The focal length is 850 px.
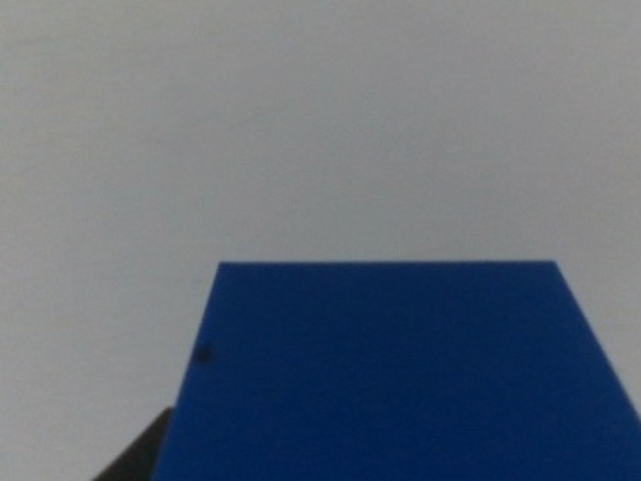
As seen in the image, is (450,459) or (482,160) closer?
(450,459)

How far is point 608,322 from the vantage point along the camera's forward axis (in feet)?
0.849

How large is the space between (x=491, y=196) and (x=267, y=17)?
0.087 meters

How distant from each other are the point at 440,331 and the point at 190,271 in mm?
160

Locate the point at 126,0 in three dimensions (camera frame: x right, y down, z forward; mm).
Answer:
(-59, -73, 261)

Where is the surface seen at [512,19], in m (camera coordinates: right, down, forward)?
(0.057, -0.066, 0.253)

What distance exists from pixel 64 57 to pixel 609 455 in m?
0.213

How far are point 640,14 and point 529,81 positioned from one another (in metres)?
0.037

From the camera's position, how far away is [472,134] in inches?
10.11

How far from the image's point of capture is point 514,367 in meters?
0.110

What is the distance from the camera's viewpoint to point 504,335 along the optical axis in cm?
11.6

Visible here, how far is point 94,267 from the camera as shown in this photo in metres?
0.267

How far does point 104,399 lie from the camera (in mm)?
272

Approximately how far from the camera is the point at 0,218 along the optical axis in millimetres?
267

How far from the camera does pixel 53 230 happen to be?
0.267 m

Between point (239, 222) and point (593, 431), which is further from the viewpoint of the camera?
point (239, 222)

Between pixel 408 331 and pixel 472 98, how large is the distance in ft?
0.507

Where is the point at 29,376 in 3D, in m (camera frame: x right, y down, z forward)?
(-0.092, 0.043, 0.272)

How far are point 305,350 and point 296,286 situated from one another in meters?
0.014

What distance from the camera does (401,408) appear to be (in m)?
0.102

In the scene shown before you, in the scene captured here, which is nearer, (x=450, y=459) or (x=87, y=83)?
(x=450, y=459)
